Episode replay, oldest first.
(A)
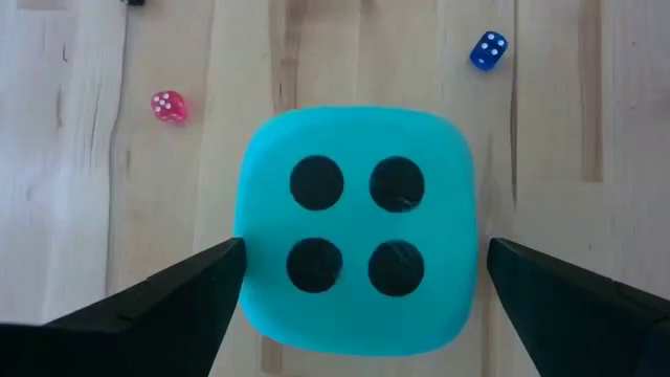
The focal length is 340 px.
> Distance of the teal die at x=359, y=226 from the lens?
About 107 mm
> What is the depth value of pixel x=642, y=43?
About 179 mm
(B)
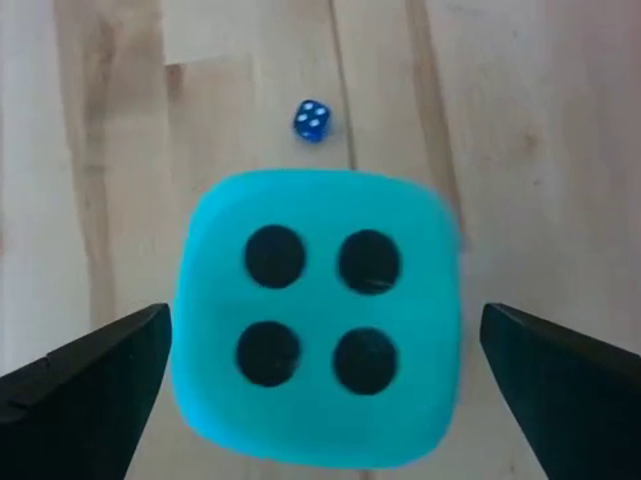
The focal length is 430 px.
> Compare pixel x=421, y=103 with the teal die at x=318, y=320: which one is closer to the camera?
The teal die at x=318, y=320
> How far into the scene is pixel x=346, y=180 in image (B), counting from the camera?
About 110 mm
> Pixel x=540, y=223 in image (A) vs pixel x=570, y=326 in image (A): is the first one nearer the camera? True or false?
False
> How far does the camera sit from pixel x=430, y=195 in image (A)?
About 106 mm
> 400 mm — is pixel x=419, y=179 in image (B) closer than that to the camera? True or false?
True
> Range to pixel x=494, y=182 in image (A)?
About 179 mm
